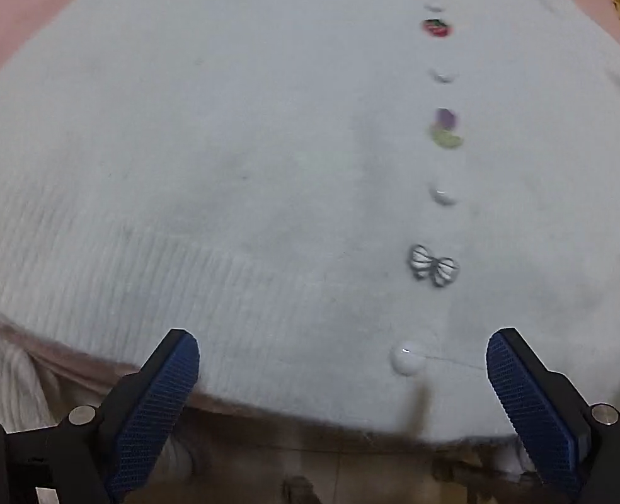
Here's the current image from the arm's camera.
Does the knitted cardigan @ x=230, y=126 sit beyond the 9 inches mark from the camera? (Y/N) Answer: N.
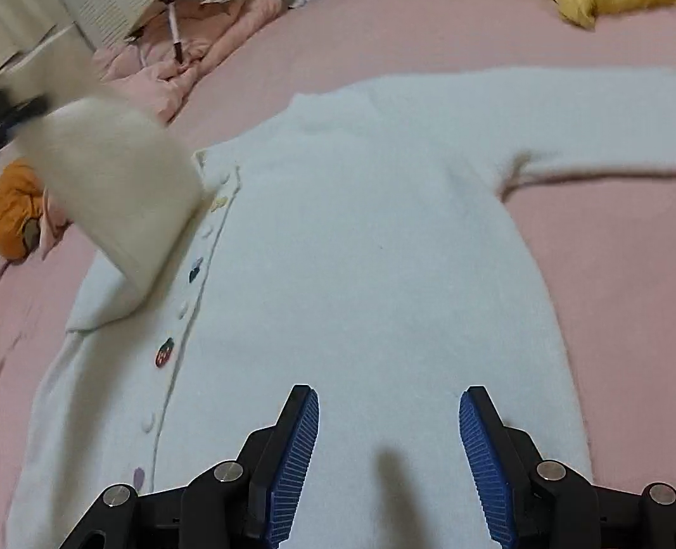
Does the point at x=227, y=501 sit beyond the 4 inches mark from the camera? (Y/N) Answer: N.
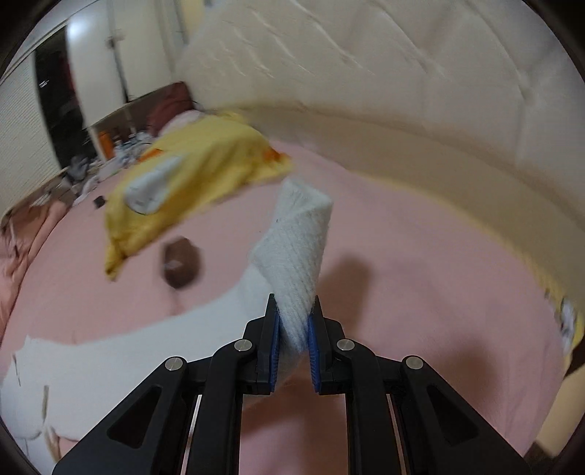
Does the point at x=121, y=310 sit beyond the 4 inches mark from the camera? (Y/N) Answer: Y.
